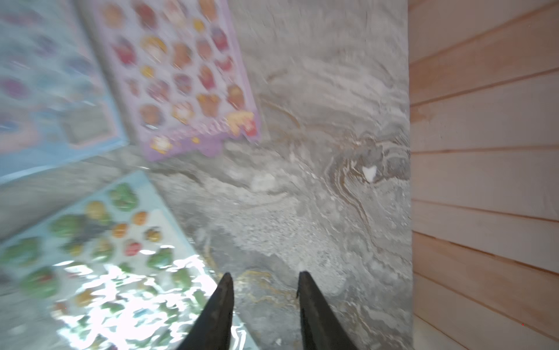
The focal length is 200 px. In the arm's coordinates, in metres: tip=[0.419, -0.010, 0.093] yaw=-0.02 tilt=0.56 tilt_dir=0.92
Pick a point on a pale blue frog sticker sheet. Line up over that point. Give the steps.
Pale blue frog sticker sheet: at (61, 125)
Where the gripper would land: (236, 231)
Gap right in the picture ≈ -0.119 m
Gap up in the picture ≈ 0.078 m
Picture right, in the arm's axes = (cos(yaw), sin(yaw)) = (cos(-0.02), sin(-0.02)) = (1.000, -0.020)
Picture up, in the arm's axes = (-sin(yaw), cos(yaw)) = (0.020, 1.000)
Move = gap right × picture right + gap up × picture up = -0.119 × (1.000, -0.020) + 0.078 × (0.020, 1.000) = (-0.117, 0.080) m
Target = tip + move = (0.419, -0.010) + (-0.117, 0.080) = (0.302, 0.070) m
Length of the move = √((-0.117)² + 0.080²) = 0.142 m
Lined up already (within 0.02 m)? 0.142 ≥ 0.02, so no
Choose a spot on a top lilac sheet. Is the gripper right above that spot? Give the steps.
Top lilac sheet: at (169, 41)
Where the gripper would land: (236, 231)
Gap right in the picture ≈ -0.054 m
Gap up in the picture ≈ 0.142 m
Picture right, in the arm's axes = (cos(yaw), sin(yaw)) = (cos(-0.02), sin(-0.02)) = (1.000, -0.020)
Picture up, in the arm's axes = (-sin(yaw), cos(yaw)) = (0.020, 1.000)
Move = gap right × picture right + gap up × picture up = -0.054 × (1.000, -0.020) + 0.142 × (0.020, 1.000) = (-0.051, 0.143) m
Target = tip + move = (0.419, -0.010) + (-0.051, 0.143) = (0.368, 0.133) m
Length of the move = √((-0.051)² + 0.143²) = 0.152 m
Lined up (within 0.02 m)? 0.152 ≥ 0.02, so no
